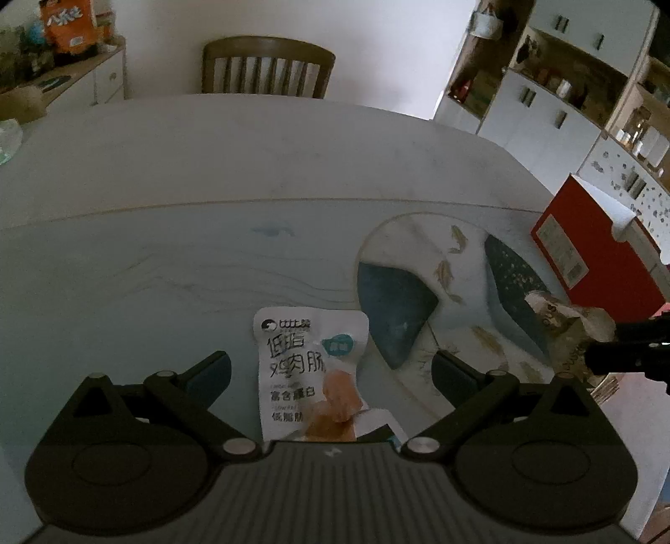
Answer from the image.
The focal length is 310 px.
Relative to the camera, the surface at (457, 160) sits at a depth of forty-seven centimetres.
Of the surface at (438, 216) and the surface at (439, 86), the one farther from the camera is the surface at (439, 86).
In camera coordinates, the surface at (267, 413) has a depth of fifteen centimetres.
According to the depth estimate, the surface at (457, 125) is two hundred fifty-seven centimetres from the camera.
